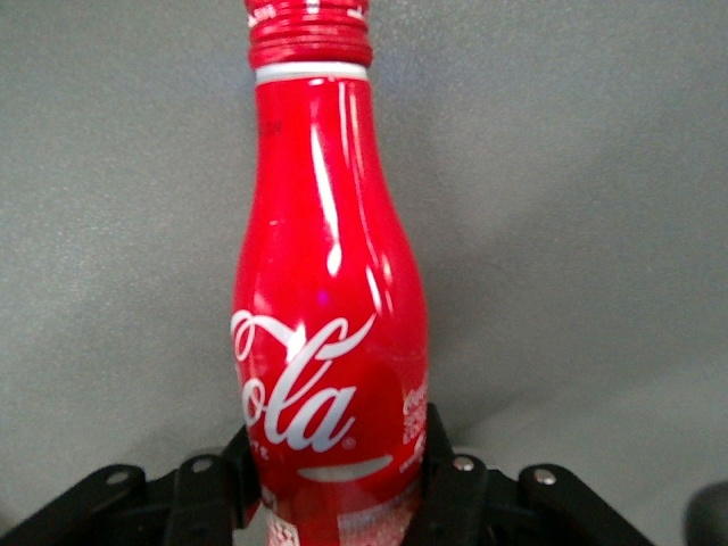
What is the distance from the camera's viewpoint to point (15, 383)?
0.144m

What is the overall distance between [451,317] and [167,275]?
92 mm

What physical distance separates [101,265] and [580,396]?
167mm

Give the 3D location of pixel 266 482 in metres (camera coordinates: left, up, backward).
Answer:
(0.026, -0.053, -0.110)

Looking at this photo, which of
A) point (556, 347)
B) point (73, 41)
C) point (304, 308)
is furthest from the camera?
point (556, 347)

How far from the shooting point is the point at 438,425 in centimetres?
13.0

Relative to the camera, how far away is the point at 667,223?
0.141 meters

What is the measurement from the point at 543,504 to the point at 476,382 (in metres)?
0.062

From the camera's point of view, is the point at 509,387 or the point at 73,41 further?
the point at 509,387

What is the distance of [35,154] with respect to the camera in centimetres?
12.7

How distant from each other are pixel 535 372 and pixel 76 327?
15.4 centimetres

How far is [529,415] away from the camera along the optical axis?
156 mm

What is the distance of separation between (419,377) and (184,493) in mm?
58

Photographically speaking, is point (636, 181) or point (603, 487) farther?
point (603, 487)

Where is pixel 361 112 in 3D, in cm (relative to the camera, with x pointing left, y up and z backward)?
(0.2, 3.5, -9.6)

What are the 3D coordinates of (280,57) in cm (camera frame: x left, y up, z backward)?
(1.8, 4.5, -9.0)

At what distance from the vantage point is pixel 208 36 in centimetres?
12.1

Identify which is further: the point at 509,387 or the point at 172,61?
the point at 509,387

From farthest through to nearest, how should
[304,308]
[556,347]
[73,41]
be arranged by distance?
[556,347] → [73,41] → [304,308]

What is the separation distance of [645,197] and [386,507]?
122 millimetres

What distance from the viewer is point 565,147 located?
0.134 m

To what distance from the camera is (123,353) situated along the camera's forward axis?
14.3cm

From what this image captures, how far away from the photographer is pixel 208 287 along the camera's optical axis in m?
0.139
